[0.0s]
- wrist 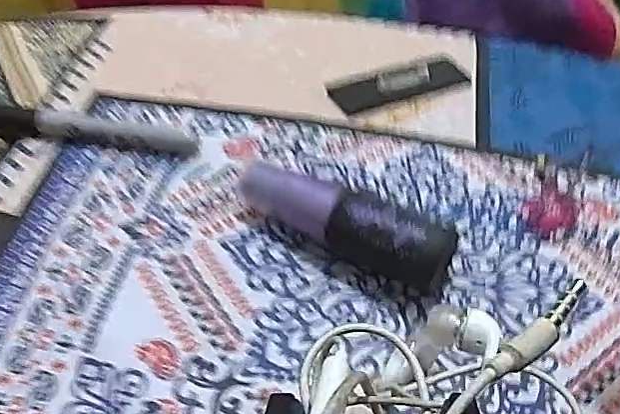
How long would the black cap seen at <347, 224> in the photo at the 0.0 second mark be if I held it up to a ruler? 4.7 cm
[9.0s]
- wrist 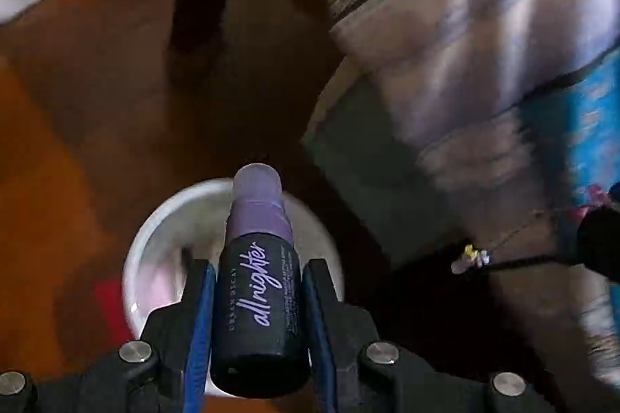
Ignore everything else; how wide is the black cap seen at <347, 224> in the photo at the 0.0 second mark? 2.5 cm
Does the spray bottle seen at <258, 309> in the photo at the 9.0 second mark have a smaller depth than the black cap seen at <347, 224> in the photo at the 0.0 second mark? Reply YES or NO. YES
